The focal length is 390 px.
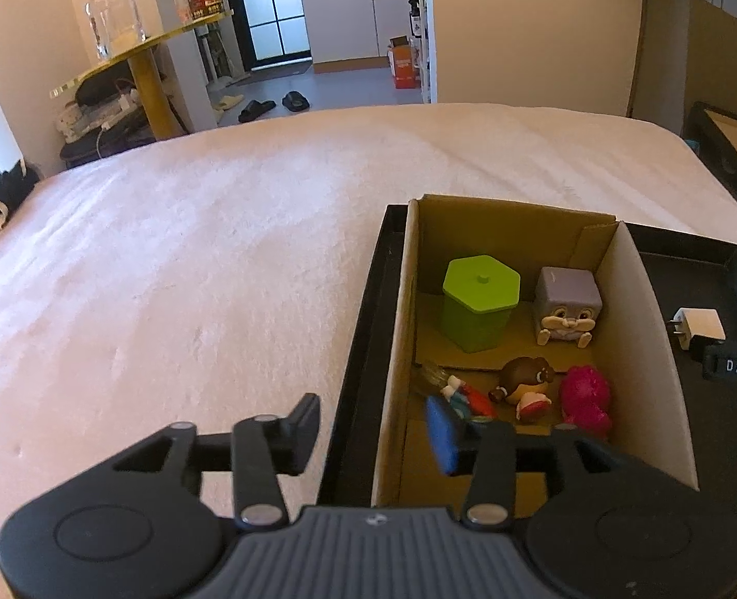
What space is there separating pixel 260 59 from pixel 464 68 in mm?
2338

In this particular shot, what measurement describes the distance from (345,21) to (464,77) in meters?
1.423

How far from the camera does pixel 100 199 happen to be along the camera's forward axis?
60.1 cm

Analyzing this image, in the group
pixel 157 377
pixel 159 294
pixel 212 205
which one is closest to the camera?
pixel 157 377

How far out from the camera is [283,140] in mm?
611

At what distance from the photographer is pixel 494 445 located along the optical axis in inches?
3.34

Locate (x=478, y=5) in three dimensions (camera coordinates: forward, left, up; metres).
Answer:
(1.151, -0.427, 1.173)

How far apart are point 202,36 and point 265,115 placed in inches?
54.99

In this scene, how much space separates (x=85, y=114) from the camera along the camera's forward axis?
1169 millimetres

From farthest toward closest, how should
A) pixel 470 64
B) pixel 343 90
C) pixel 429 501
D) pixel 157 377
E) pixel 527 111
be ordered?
pixel 343 90 > pixel 470 64 > pixel 527 111 > pixel 157 377 > pixel 429 501

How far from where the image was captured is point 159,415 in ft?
0.921

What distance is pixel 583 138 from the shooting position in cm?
53.3

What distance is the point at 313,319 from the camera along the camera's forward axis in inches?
12.93

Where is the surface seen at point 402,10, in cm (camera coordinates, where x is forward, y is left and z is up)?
(209.4, -22.4, 199.3)

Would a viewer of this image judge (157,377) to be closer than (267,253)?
Yes

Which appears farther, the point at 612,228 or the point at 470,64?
the point at 470,64

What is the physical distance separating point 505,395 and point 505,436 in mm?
166

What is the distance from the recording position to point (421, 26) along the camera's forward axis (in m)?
1.450

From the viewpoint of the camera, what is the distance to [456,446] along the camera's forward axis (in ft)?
0.312

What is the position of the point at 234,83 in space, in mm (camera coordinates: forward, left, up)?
(2712, 1127, 1809)

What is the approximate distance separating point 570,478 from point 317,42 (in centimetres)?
301.9

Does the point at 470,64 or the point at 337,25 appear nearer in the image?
the point at 470,64

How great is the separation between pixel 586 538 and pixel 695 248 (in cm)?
43.2
